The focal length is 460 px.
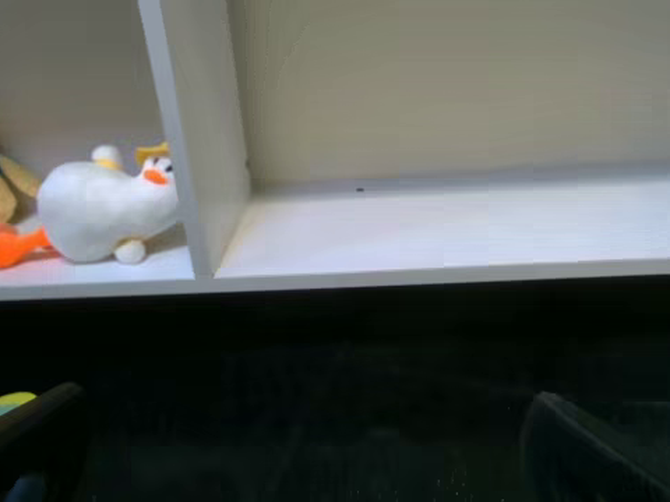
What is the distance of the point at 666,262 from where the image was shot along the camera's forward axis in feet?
1.009

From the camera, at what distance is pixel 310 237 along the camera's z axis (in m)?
0.362

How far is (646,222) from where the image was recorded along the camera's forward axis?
0.356 metres

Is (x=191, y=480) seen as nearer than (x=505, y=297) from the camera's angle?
Yes

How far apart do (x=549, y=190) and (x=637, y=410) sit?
19.6cm

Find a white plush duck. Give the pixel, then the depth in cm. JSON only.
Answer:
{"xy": [108, 209], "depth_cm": 31.8}

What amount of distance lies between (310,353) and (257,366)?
4.4 cm

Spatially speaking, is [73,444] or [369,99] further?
[369,99]

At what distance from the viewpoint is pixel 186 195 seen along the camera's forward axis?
292 millimetres

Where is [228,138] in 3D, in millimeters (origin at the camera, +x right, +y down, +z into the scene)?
(-89, -94, 377)

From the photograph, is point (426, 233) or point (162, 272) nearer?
point (162, 272)

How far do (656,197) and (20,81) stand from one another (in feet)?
1.891

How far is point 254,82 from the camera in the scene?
42.8 centimetres

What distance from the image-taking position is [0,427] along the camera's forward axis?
0.072 meters

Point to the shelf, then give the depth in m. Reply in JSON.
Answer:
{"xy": [200, 168], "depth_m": 0.304}

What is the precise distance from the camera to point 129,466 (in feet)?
0.924

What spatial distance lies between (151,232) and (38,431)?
0.280 m

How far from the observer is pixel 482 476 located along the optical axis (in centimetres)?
26.8

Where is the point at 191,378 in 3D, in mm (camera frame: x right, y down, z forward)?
(-113, 101, 354)
